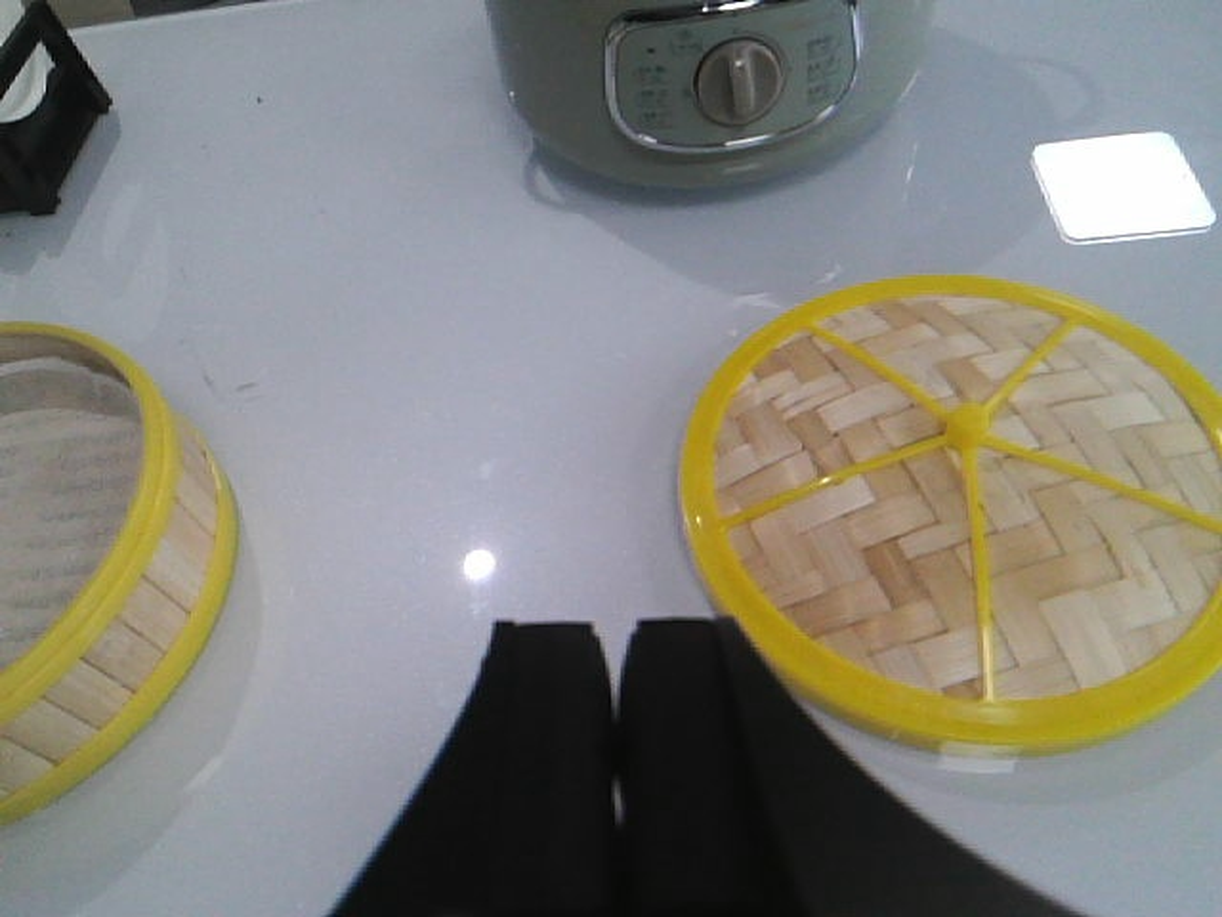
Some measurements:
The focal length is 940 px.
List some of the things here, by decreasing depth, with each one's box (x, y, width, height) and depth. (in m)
1. black plastic stand: [0, 0, 111, 214]; 0.600 m
2. bamboo steamer basket: [0, 323, 237, 500]; 0.399 m
3. yellow bamboo steamer lid: [680, 277, 542, 476]; 0.348 m

